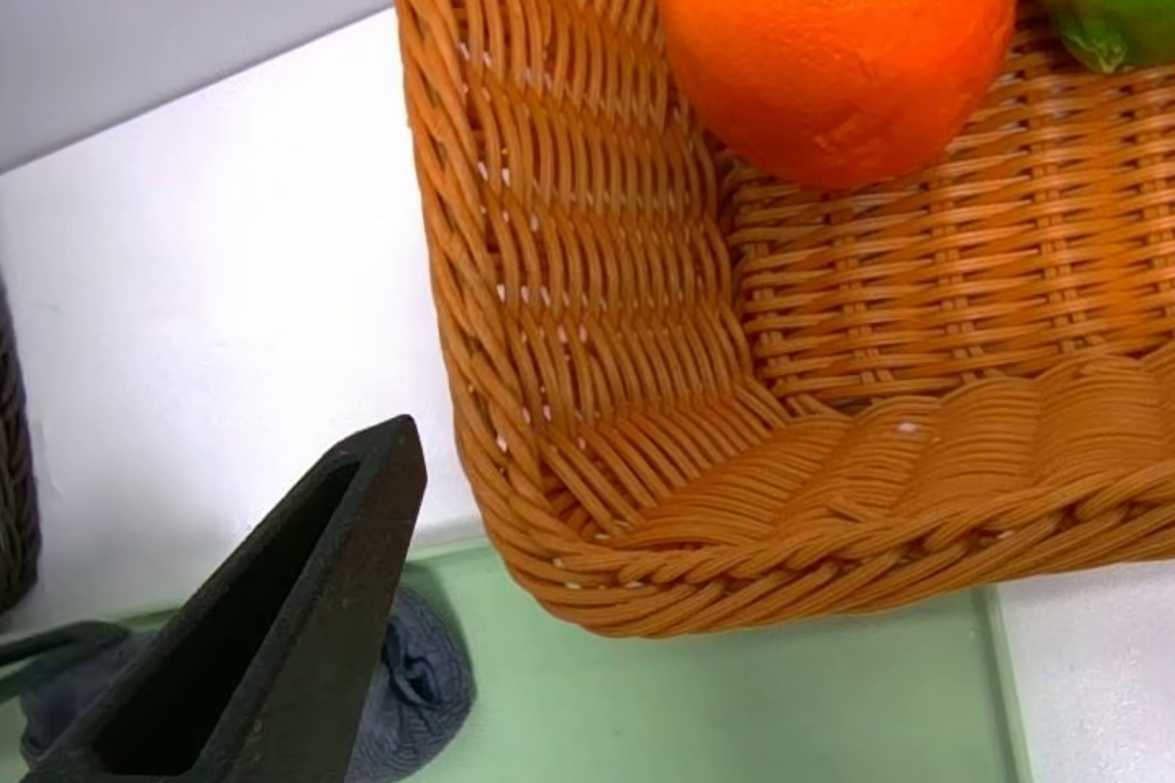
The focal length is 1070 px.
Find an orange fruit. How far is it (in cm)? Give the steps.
Position in the image: (836, 4)
Edges: (666, 46), (1007, 46)
Span in the image = 1007 − 666 = 341 px
Actual span ≈ 6.6 cm
Distance = focal length × actual span / span in the image = 1070 × 6.6 / 341 = 20.7 cm
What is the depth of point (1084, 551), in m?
0.17
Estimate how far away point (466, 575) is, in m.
0.30
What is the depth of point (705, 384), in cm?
25.0
